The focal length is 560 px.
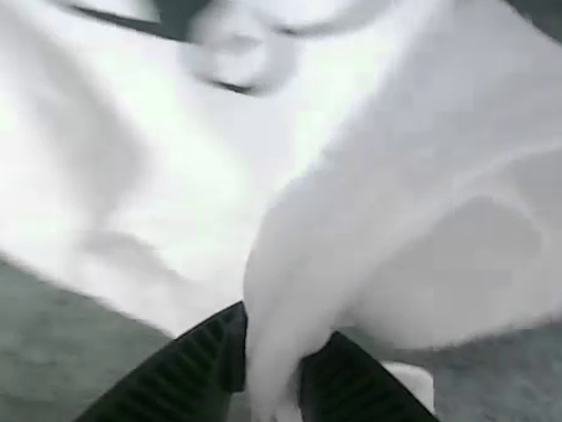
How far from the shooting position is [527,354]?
217 millimetres

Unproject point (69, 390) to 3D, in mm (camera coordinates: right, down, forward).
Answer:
(-90, 77, 242)

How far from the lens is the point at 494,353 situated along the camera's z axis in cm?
21.8

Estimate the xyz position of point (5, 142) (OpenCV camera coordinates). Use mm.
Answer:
(-92, -23, 194)

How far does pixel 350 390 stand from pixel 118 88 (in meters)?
0.126

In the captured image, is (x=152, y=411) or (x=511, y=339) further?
(x=511, y=339)

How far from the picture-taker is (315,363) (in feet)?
0.367

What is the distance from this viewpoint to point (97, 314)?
0.736 ft

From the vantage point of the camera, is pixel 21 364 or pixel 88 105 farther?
pixel 21 364

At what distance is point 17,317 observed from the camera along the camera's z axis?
22.9 centimetres

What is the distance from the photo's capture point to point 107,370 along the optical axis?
0.236 meters

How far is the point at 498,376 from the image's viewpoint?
0.731 feet

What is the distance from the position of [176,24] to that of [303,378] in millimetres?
114

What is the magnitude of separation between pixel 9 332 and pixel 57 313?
0.024 m

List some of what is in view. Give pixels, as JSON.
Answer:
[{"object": "white shirt", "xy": [442, 168]}]

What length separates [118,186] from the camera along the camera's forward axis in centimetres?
19.6

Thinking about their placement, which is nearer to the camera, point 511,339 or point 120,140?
point 120,140

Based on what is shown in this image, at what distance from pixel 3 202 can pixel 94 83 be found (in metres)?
0.058
